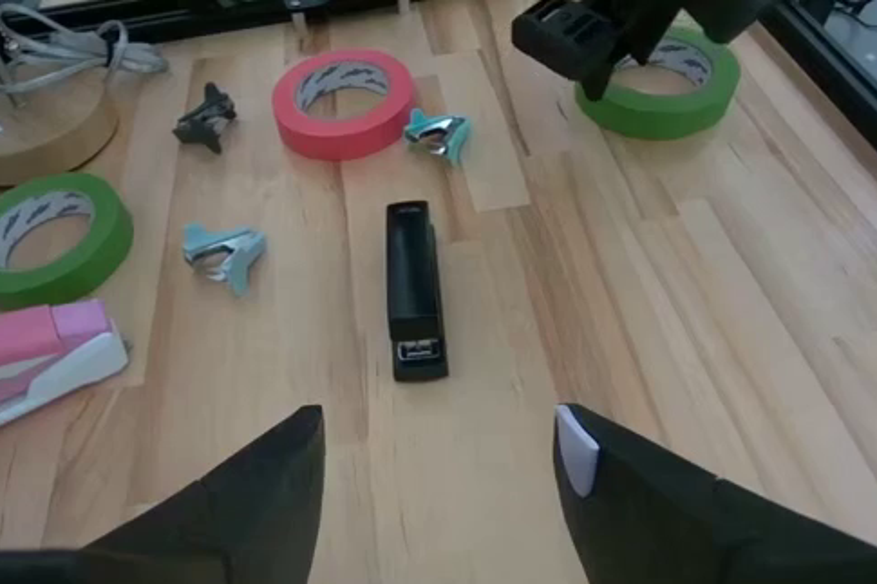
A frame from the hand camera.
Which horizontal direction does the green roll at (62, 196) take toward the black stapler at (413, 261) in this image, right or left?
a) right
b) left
a
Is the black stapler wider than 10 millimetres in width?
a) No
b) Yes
b
